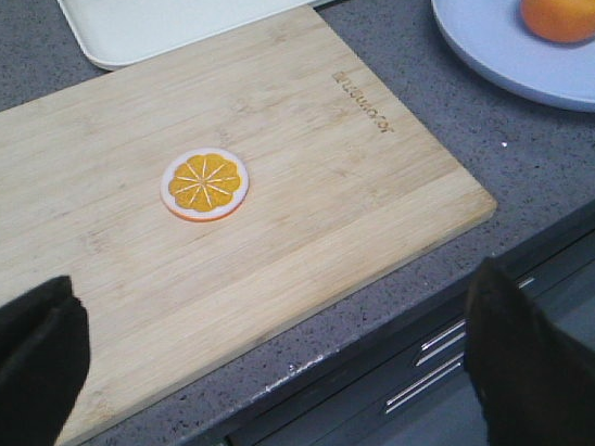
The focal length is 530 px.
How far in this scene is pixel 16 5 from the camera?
18.35 inches

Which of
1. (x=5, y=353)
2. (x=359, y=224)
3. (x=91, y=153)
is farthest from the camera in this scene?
(x=91, y=153)

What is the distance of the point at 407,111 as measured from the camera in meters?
0.383

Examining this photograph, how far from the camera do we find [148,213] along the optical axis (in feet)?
1.105

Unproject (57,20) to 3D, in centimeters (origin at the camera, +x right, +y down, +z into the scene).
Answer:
(-20.8, -17.5, 45.5)

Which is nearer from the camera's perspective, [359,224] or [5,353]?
[5,353]

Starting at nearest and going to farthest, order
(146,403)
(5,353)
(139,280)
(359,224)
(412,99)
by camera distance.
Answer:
(5,353)
(146,403)
(139,280)
(359,224)
(412,99)

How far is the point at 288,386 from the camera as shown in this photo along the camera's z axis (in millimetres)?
298

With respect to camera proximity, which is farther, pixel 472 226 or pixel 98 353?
pixel 472 226

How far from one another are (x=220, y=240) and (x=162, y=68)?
162 mm

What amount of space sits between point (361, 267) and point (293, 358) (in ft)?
0.219

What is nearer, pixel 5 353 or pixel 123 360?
pixel 5 353

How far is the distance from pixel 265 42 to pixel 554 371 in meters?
0.388

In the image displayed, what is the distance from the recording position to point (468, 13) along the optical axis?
1.475 feet

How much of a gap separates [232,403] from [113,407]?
6.0cm

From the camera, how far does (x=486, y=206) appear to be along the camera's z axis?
34.2 cm

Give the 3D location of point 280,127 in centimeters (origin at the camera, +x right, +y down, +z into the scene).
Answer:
(-1.2, -6.8, 37.7)

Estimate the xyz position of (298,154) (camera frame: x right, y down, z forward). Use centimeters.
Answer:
(0.0, -4.7, 36.4)

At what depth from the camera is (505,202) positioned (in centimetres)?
35.4

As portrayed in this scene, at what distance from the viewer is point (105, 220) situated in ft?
1.093

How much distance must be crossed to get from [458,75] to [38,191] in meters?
0.318

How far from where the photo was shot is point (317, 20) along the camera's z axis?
0.432 metres

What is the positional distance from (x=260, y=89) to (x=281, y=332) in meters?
0.187
